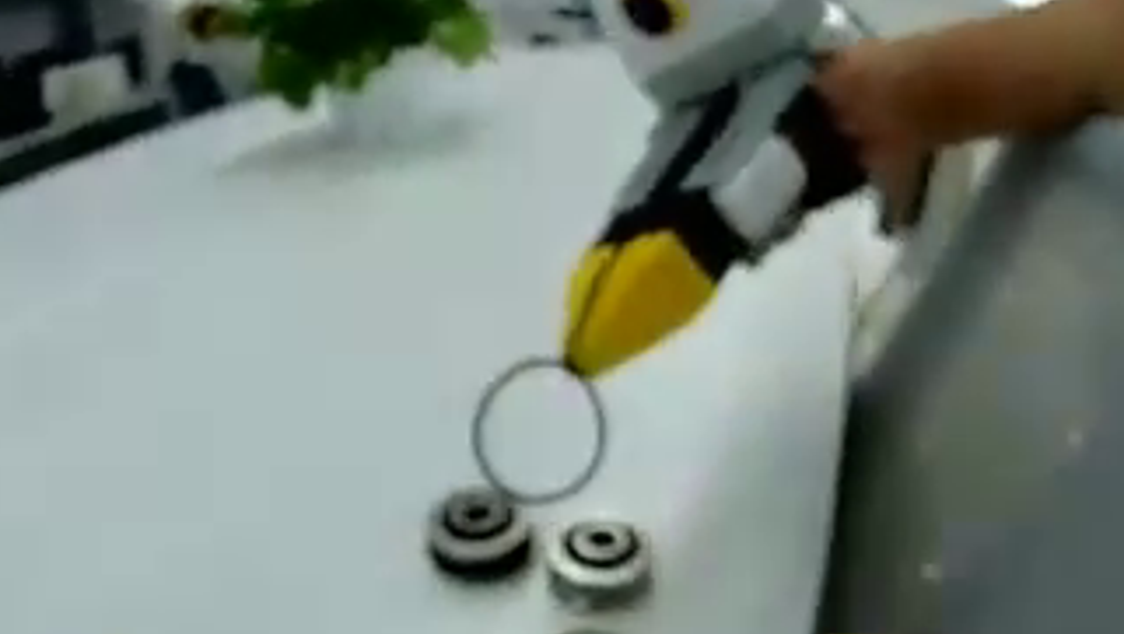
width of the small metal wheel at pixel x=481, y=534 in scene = 4.0 cm
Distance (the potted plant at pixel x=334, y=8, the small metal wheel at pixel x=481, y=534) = 74.6 cm
